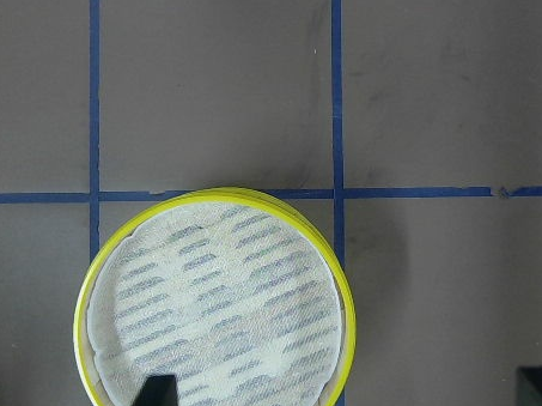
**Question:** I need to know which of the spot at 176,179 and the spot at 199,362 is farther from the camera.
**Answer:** spot at 176,179

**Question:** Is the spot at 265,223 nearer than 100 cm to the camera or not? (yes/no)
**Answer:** yes

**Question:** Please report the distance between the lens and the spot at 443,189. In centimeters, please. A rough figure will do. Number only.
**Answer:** 55

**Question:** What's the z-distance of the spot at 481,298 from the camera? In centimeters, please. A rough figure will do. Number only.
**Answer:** 55

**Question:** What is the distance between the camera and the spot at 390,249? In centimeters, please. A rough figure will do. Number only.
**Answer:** 55

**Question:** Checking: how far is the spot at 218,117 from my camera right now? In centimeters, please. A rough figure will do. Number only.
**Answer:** 56

